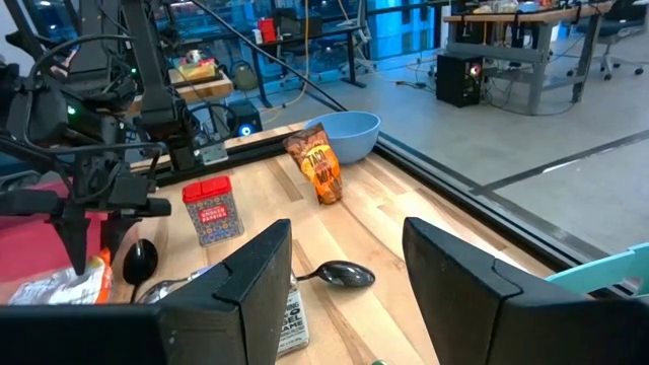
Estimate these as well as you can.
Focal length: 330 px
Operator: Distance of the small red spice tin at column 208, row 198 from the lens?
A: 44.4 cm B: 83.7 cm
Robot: A
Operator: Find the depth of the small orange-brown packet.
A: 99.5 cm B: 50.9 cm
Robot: B
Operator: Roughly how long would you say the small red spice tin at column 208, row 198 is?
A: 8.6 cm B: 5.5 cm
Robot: A
